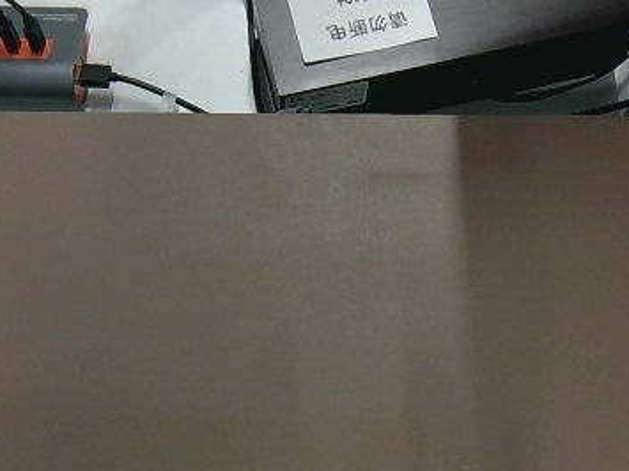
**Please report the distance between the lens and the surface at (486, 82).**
Somewhere near 0.506 m.

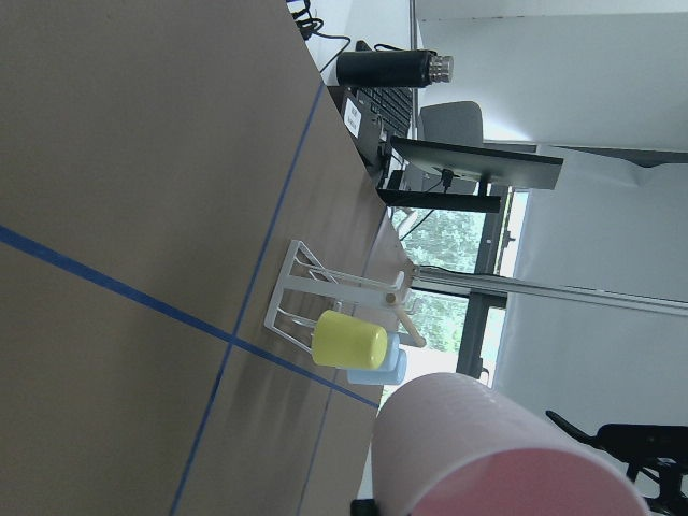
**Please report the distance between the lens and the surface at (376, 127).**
Somewhere near 1.107 m.

